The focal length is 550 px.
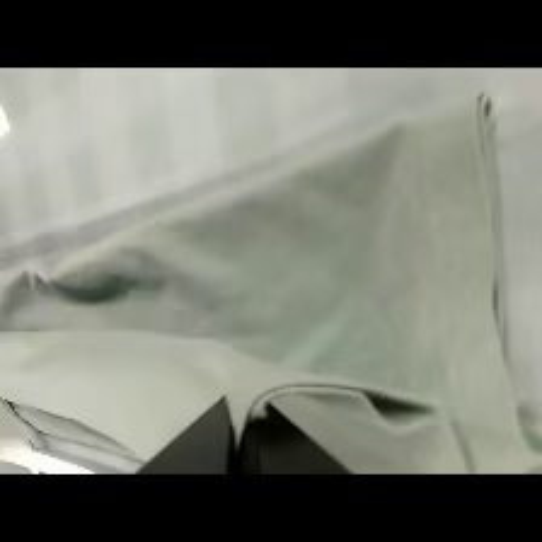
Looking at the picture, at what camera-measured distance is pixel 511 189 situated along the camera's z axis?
20.5 cm

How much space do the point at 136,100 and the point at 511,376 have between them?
26.9 centimetres

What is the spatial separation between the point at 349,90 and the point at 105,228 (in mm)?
213

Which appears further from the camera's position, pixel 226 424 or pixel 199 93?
pixel 199 93

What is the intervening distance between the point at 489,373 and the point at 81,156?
12.43 inches

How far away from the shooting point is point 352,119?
24.7cm

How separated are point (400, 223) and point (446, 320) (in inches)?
1.82

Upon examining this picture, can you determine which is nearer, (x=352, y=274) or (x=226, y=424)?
(x=226, y=424)

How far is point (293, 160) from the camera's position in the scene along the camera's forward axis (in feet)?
0.892

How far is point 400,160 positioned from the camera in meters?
0.237

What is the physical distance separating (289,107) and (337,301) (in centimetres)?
9.7

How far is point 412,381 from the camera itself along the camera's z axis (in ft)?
0.814

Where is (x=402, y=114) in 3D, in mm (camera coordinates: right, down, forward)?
(70, -78, 231)

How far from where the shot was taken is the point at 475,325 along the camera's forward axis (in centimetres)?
22.6

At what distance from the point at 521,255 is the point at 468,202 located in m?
0.030

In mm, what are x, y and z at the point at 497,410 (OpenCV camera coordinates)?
(105, 44, 224)

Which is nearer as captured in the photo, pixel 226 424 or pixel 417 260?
pixel 226 424

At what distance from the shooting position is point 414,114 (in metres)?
0.228

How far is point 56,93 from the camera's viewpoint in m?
0.415

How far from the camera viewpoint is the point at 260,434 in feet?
0.514

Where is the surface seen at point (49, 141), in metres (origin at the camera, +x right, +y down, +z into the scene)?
(-0.146, -0.126, 0.437)
